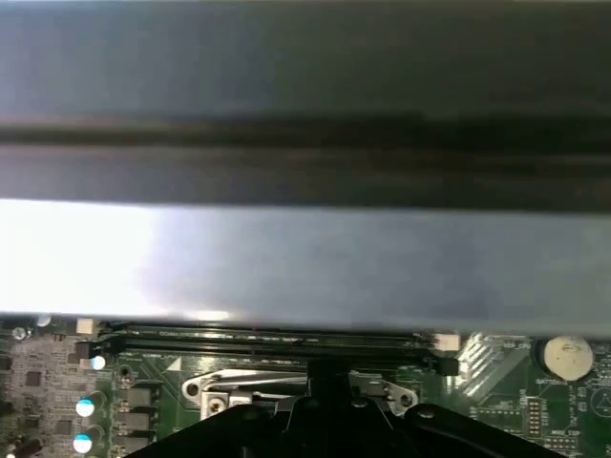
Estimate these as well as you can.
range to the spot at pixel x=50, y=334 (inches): 6.8
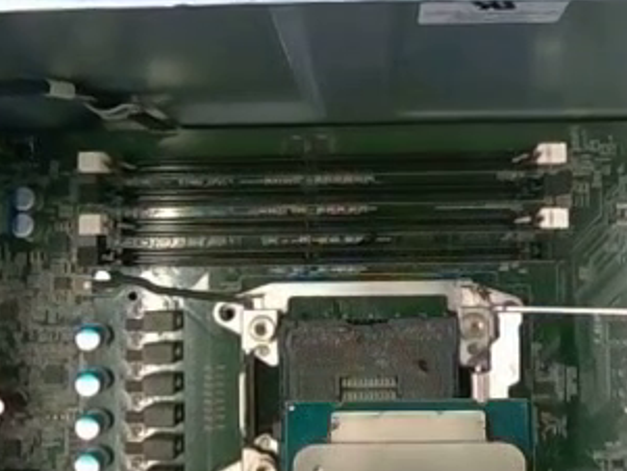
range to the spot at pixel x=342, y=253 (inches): 10.9
